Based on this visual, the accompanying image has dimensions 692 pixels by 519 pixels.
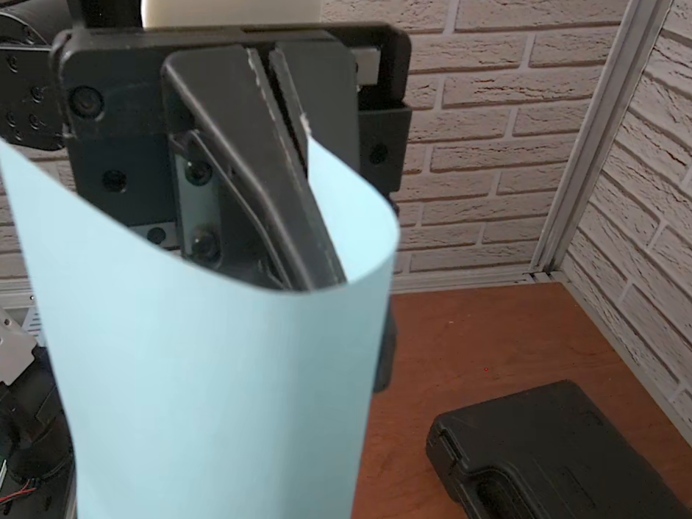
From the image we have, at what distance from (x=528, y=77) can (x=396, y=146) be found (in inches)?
25.13

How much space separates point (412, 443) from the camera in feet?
1.918

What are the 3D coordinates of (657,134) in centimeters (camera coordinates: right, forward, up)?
(40.6, 70.5, 14.9)

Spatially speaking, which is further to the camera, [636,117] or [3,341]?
[636,117]

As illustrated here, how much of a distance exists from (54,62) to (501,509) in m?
0.506

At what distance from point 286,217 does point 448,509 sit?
51.1cm

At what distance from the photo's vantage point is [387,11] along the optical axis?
25.45 inches

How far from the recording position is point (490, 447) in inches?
20.09

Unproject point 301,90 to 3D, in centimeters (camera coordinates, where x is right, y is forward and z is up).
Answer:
(-1.2, 12.8, 4.0)

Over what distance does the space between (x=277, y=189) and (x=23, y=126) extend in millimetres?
194

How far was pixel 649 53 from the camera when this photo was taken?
715 mm

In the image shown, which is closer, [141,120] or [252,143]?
[252,143]

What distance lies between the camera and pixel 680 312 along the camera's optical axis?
67.0cm

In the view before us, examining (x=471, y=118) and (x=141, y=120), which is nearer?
(x=141, y=120)

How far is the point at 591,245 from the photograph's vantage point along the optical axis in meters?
0.825

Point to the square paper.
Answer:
(212, 398)

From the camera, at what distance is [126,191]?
149 millimetres

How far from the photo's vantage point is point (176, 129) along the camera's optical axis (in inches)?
5.20
